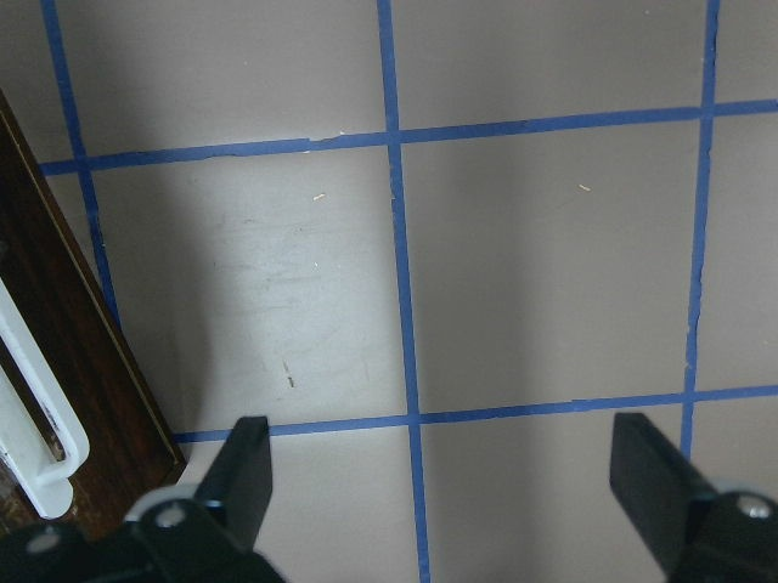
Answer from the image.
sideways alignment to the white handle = Left: 8.7 inches
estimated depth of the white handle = 12.3 inches
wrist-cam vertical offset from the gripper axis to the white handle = Down: 3.2 inches
